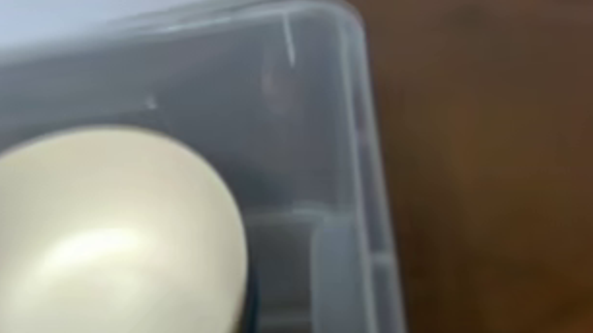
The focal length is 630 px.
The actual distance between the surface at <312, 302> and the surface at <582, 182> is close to 16.4 centimetres.
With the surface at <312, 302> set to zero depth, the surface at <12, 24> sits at 17.9 centimetres.
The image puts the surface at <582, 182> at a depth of 36.3 centimetres.
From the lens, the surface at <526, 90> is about 41.7 centimetres away.
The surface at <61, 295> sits 30.0 centimetres from the camera.
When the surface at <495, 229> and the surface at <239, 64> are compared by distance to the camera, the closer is the surface at <239, 64>.
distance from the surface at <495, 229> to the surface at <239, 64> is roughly 16.8 centimetres
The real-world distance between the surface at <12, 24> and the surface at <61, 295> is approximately 29.7 centimetres.
